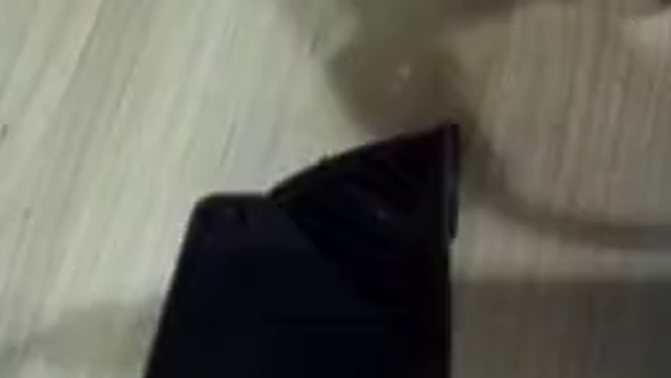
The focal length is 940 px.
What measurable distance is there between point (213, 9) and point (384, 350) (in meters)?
0.15

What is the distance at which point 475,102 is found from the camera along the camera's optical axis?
0.811 ft

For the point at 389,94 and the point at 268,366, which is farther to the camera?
the point at 389,94

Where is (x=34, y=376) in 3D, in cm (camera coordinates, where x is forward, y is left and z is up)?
(24.3, 7.1, -4.4)

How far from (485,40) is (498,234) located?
0.05 m

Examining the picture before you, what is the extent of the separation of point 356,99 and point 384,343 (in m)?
0.12

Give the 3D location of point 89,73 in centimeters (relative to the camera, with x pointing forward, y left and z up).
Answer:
(25.7, 6.4, 3.1)

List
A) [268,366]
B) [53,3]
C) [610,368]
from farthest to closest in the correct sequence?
[53,3]
[610,368]
[268,366]

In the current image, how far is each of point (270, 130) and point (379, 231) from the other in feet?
0.29

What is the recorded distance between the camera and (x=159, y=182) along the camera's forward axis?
0.25 meters

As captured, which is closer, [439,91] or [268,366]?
[268,366]

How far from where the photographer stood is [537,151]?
243mm

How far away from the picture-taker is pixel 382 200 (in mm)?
173

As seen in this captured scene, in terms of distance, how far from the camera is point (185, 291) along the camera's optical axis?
0.15 meters

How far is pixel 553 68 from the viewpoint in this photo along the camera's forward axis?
24.7 centimetres

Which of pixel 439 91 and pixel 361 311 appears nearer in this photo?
pixel 361 311

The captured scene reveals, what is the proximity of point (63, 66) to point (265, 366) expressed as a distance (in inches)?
5.80

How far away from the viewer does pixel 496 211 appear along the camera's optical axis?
0.24 meters

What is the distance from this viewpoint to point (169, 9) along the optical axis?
0.849ft

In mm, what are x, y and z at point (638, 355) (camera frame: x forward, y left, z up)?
(232, -75, -42)

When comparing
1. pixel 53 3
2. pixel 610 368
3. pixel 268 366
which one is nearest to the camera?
pixel 268 366

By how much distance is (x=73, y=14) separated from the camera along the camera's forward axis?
0.855 feet

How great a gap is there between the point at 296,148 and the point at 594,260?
8.2 centimetres
